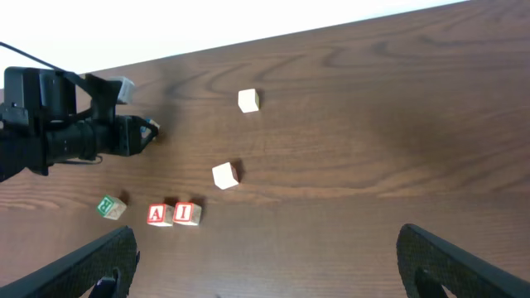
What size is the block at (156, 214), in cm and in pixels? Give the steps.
Real span ~ 3.9 cm
Edges: (148, 213), (172, 216)
Apparent span = sqrt((172 - 148)**2 + (216 - 213)**2) = 24 px
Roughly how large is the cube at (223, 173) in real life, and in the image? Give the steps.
Real span ~ 4.0 cm
Edges: (221, 164), (228, 187)
Apparent span = sqrt((228 - 221)**2 + (187 - 164)**2) = 24 px
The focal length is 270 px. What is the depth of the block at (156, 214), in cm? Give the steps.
Depth = focal length * real span / apparent span = 270 * 3.9 / 24 = 43.9 cm
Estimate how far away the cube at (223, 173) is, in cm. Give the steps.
Depth = focal length * real span / apparent span = 270 * 4.0 / 24 = 45.0 cm
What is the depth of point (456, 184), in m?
0.363
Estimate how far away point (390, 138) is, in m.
0.413
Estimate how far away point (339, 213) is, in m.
0.388
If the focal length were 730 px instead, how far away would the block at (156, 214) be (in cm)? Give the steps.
Depth = focal length * real span / apparent span = 730 * 3.9 / 24 = 118.6 cm
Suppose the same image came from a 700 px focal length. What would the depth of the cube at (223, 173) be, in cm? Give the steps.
Depth = focal length * real span / apparent span = 700 * 4.0 / 24 = 116.7 cm
